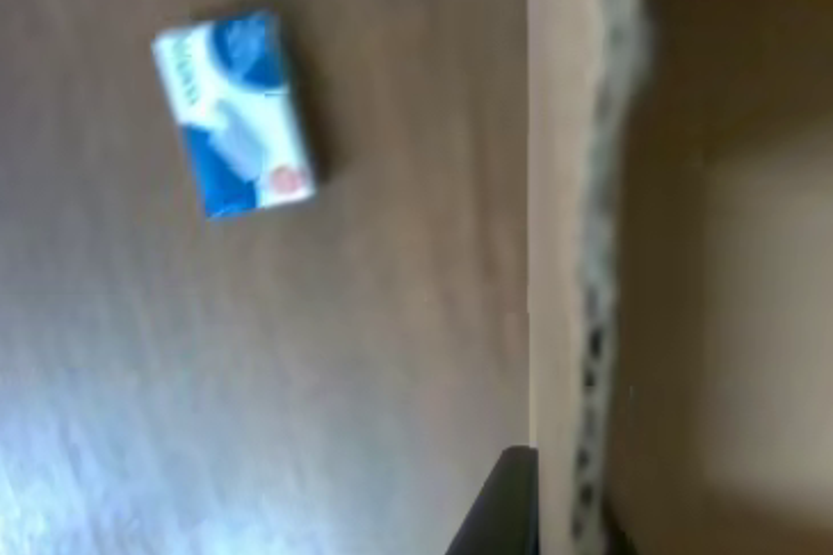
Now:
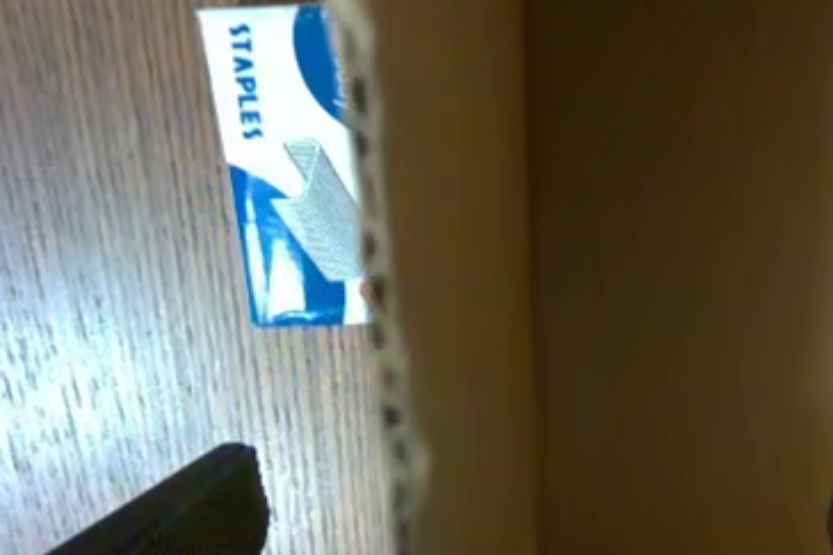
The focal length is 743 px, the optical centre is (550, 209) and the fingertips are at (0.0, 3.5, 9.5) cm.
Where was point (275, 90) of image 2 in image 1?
[204, 74]
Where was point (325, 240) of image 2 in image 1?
[239, 158]
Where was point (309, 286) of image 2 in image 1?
[229, 188]
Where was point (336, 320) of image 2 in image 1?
[251, 207]
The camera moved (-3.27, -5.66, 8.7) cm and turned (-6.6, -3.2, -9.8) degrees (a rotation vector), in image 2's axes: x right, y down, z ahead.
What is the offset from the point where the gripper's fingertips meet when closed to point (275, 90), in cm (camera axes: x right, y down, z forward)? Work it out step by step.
Same point in image 1: (204, 74)
Lens distortion: small
With the camera's turn undone = (204, 74) rotated by (6.6, 3.2, 9.8) degrees = (278, -67)
Parallax in y = -67 - 90 = -157 px
Pixels from centre = -67 - 209 = -276 px
Depth = (focal length * move down - pixels from centre * move ahead) / parallax = (743 * (-5.66) - (-276) * 8.7) / (-157) = (-4205.38 - (-2401.2)) / (-157) = -1804.18 / (-157) = 11.5 cm
Right of the camera = (x - centre x) * depth / focal length = (275 - 550) * 11.5 / 743 = -4.3 cm
Down from the camera = (y - centre y) * depth / focal length = (90 - 209) * 11.5 / 743 = -1.8 cm
Offset = (right, down, depth) - fingertips = (-4.3, -1.8, 11.5) - (0.0, 3.5, 9.5) = (-4.3, -5.3, 2.0) cm
If I closed now, would that point be between the fingertips? no
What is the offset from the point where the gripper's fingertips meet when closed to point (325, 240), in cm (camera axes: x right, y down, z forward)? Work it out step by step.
Same point in image 1: (239, 158)
Lens distortion: small
With the camera's turn undone = (239, 158) rotated by (6.6, 3.2, 9.8) degrees = (302, 24)
Parallax in y = 24 - 240 = -216 px
Pixels from centre = 24 - 209 = -185 px
Depth = (focal length * move down - pixels from centre * move ahead) / parallax = (743 * (-5.66) - (-185) * 8.7) / (-216) = (-4205.38 - (-1609.5)) / (-216) = -2595.88 / (-216) = 12.0 cm
Right of the camera = (x - centre x) * depth / focal length = (325 - 550) * 12.0 / 743 = -3.6 cm
Down from the camera = (y - centre y) * depth / focal length = (240 - 209) * 12.0 / 743 = 0.5 cm
Offset = (right, down, depth) - fingertips = (-3.6, 0.5, 12.0) - (0.0, 3.5, 9.5) = (-3.6, -3.0, 2.5) cm
If I closed now, would that point be between the fingertips? no
